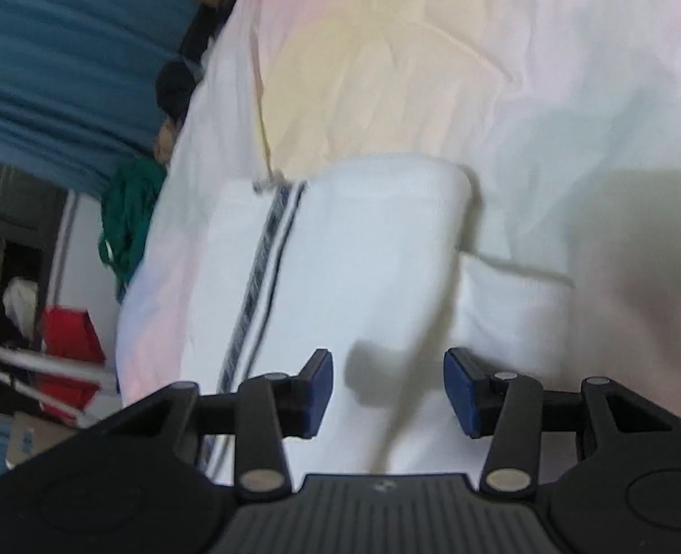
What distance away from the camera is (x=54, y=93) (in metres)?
1.287

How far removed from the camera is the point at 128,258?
1.279m

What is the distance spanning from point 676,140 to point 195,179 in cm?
51.3

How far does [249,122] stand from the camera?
41.9cm

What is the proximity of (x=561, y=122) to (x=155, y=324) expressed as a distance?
495 mm

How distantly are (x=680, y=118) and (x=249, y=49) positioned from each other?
495mm

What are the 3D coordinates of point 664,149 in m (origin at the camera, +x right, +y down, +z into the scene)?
(0.115, -0.047, 0.115)

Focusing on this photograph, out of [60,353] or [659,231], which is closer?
[659,231]

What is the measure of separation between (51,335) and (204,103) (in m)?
1.132

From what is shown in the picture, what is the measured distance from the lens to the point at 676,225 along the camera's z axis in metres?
0.111

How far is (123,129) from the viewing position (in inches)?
58.40

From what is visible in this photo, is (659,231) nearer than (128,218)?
Yes

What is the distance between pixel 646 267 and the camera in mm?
121

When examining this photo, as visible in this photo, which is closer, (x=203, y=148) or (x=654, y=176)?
(x=654, y=176)

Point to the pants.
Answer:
(356,271)

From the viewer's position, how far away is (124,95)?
4.760ft

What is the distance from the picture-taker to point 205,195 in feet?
1.568

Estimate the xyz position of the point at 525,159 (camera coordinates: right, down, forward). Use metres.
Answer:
(0.079, -0.051, 0.166)
